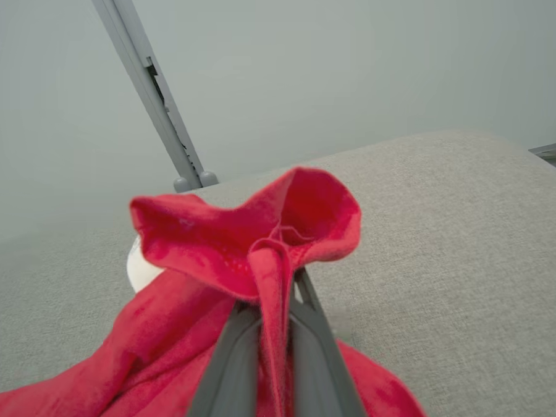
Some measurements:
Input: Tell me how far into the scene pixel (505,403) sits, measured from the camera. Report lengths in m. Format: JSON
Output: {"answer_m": 0.151}
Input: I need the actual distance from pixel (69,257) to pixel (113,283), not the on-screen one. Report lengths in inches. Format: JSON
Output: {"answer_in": 4.2}
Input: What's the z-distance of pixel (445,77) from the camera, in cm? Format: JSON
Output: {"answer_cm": 69.9}
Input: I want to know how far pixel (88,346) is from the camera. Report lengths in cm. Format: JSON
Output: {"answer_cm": 22.9}
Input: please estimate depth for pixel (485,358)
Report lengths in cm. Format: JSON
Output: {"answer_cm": 17.1}
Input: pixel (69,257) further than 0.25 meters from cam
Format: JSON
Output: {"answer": true}
